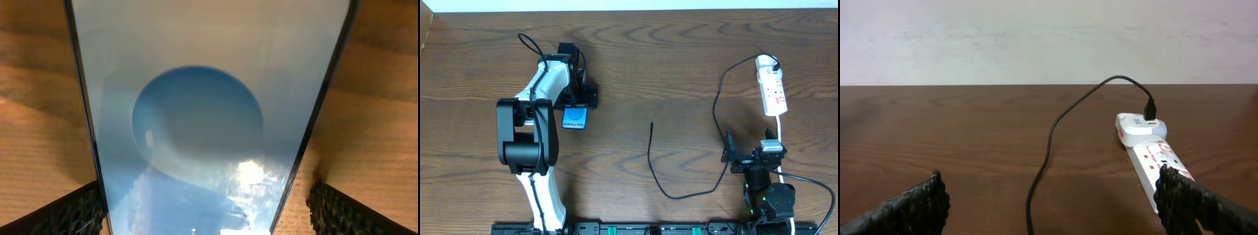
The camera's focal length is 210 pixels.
depth to the surface at (1009, 188): 12 in
shallower of the surface at (1108, 143) and the pale wall @ (1036, 39): the surface at (1108, 143)
estimated depth of the surface at (1080, 172): 13 in
